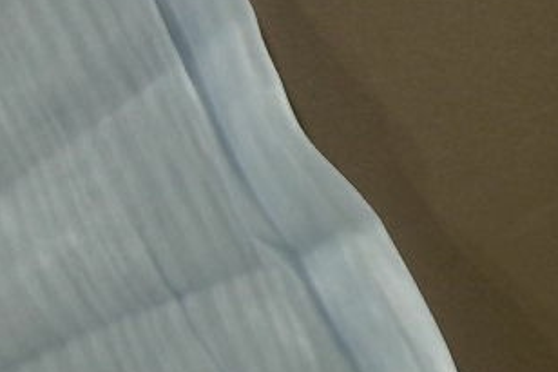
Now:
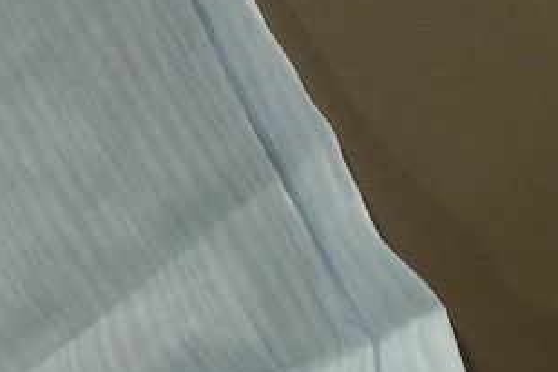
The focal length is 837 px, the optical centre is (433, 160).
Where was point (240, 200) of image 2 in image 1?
[133, 87]
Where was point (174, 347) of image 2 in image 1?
[47, 266]
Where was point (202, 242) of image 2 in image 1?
[84, 137]
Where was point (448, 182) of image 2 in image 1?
[393, 72]
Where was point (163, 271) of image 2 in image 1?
[38, 170]
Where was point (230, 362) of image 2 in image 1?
[114, 284]
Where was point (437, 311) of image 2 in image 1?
[371, 228]
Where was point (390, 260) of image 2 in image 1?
[316, 164]
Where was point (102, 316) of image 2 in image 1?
out of view
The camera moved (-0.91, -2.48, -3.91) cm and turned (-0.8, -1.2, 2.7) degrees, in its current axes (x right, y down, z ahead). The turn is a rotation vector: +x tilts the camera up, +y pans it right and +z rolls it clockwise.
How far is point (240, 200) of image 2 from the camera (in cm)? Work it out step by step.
In image 1: (133, 87)
Lens distortion: small
Without the rotation = (133, 87) rotated by (0.8, 1.2, -2.7) degrees = (149, 90)
Shift in y = 90 - 200 = -110 px
Pixels from centre = 90 - 160 = -70 px
Depth = (focal length * move down - pixels from centre * move ahead) / shift = (837 * (-2.48) - (-70) * (-3.91)) / (-110) = (-2075.76 - 273.7) / (-110) = -2349.46 / (-110) = 21.4 cm
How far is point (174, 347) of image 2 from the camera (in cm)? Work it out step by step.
In image 1: (47, 266)
Lens distortion: small
Without the rotation = (47, 266) rotated by (0.8, 1.2, -2.7) degrees = (74, 271)
Shift in x = 74 - 174 = -100 px
Pixels from centre = 74 - 433 = -359 px
Depth = (focal length * move right - pixels from centre * move ahead) / shift = (837 * (-0.91) - (-359) * (-3.91)) / (-100) = (-761.67 - 1403.69) / (-100) = -2165.36 / (-100) = 21.7 cm
